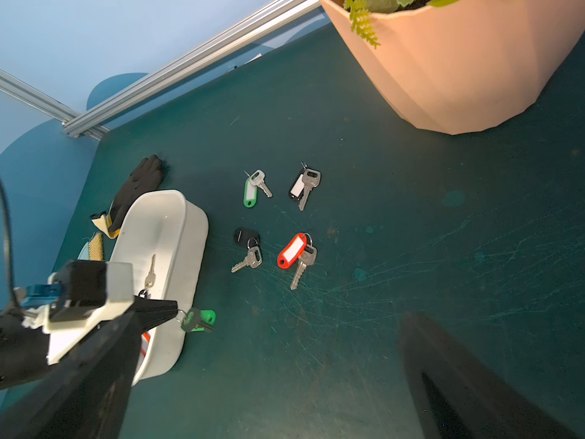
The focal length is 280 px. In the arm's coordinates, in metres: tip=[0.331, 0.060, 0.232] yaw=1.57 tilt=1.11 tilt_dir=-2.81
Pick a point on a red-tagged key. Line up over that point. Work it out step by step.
Red-tagged key: at (289, 254)
Spot straight below the gripper: (405, 355)
Gap right in the picture ≈ -0.111 m
Gap up in the picture ≈ 0.103 m
Picture right, in the arm's axes = (cos(yaw), sin(yaw)) = (cos(1.57), sin(1.57)) = (0.001, 1.000)
Picture up, in the arm's axes = (-sin(yaw), cos(yaw)) = (-1.000, 0.001)
Move = gap right × picture right + gap up × picture up = -0.111 × (0.001, 1.000) + 0.103 × (-1.000, 0.001) = (-0.103, -0.111) m
New position = tip + move = (0.331, 0.060) + (-0.103, -0.111) = (0.228, -0.051) m
Length of the move = √((-0.103)² + (-0.111)²) = 0.151 m
Lined up to begin with (within 0.02 m)? 0.151 ≥ 0.02, so no
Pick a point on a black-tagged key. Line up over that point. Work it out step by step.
Black-tagged key: at (248, 238)
Spot straight below the gripper: (405, 355)
Gap right in the picture ≈ -0.178 m
Gap up in the picture ≈ 0.136 m
Picture right, in the arm's axes = (cos(yaw), sin(yaw)) = (cos(1.57), sin(1.57)) = (0.001, 1.000)
Picture up, in the arm's axes = (-sin(yaw), cos(yaw)) = (-1.000, 0.001)
Move = gap right × picture right + gap up × picture up = -0.178 × (0.001, 1.000) + 0.136 × (-1.000, 0.001) = (-0.136, -0.178) m
New position = tip + move = (0.331, 0.060) + (-0.136, -0.178) = (0.195, -0.118) m
Length of the move = √((-0.136)² + (-0.178)²) = 0.224 m
Lined up to begin with (within 0.02 m)? 0.224 ≥ 0.02, so no
